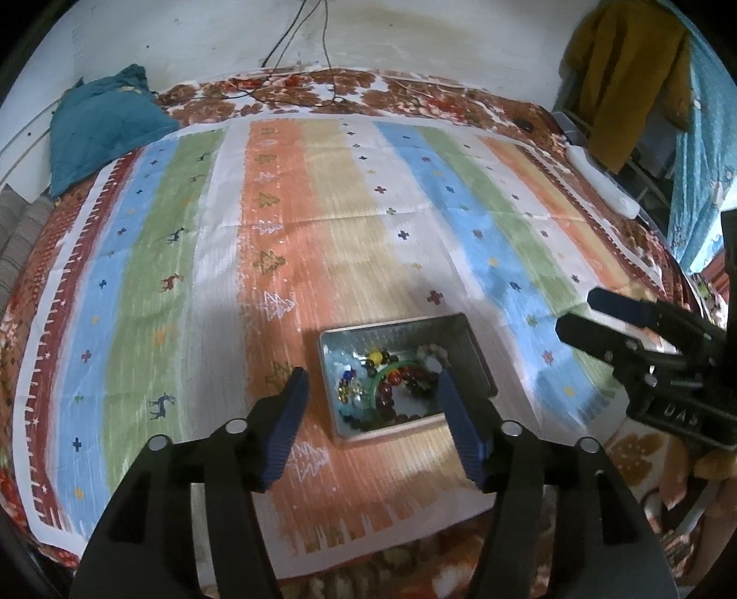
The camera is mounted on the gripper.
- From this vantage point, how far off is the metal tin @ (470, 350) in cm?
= 25.1
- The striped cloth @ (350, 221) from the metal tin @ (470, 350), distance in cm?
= 25.3
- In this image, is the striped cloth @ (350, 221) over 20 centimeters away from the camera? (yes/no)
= Yes
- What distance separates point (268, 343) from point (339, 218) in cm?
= 21.9
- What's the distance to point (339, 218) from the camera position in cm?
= 40.1
